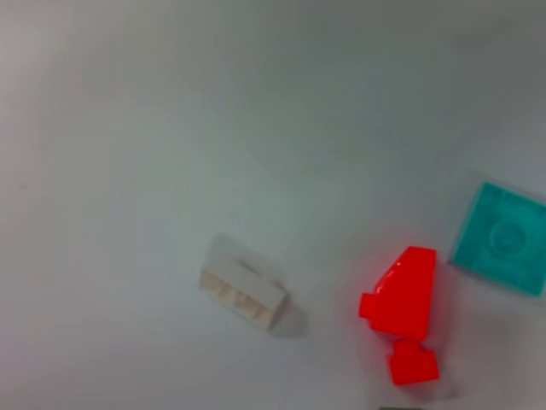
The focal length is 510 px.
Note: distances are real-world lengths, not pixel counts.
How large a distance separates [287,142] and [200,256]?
2.23 inches

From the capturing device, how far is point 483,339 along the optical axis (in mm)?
186

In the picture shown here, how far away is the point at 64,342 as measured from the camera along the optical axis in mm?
201

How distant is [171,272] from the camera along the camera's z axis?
7.94 inches

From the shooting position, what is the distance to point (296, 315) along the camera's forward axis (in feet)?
0.637

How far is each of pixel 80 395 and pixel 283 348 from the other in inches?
3.12

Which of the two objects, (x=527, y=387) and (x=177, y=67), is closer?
(x=527, y=387)

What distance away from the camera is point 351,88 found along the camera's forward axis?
0.676 feet

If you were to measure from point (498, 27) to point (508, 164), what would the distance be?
0.055m

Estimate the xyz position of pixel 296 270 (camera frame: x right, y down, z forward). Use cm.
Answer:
(0.7, 2.4, 19.7)

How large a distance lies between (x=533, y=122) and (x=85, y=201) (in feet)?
0.580

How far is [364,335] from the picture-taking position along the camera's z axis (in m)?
0.191

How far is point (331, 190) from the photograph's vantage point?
200 millimetres

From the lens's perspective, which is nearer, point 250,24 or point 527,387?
point 527,387

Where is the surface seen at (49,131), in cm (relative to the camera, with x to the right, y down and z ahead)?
(-9.5, -3.2, 21.6)

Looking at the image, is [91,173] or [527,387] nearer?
[527,387]

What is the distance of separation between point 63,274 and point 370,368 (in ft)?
0.406

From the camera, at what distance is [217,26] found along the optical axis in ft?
0.710

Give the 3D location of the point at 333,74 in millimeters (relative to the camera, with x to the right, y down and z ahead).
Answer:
(22, -53, 208)

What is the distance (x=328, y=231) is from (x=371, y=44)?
3.03 inches

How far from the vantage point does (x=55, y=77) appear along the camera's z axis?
0.220m
